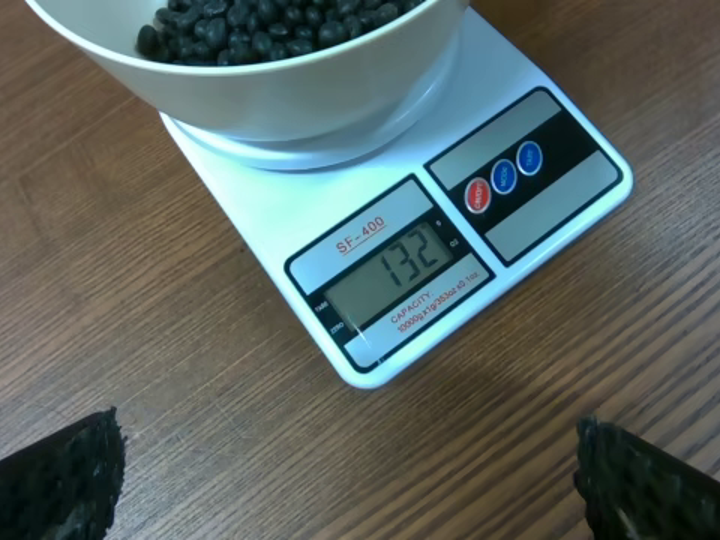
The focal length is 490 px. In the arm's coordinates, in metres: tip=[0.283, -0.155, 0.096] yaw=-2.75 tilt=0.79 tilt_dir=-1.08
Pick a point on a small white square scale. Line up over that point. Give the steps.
Small white square scale: at (540, 197)
Going straight down, the gripper lands at: (384, 441)
Error right in the image: about 0.067 m
Error up in the image: about 0.098 m
Image right, in the arm's axes = (cos(yaw), sin(yaw)) = (cos(-2.75), sin(-2.75)) = (-0.924, -0.382)
Image up, in the arm's axes = (-sin(yaw), cos(yaw)) = (0.382, -0.924)
Move = error right * image right + error up * image up = 0.067 * (-0.924, -0.382) + 0.098 * (0.382, -0.924) = (-0.024, -0.116) m
Goal = tip + move = (0.283, -0.155) + (-0.024, -0.116) = (0.259, -0.271) m
Length of the move = sqrt((-0.024)^2 + (-0.116)^2) = 0.118 m
Lined up already (within 0.02 m)? 0.118 >= 0.02, so no
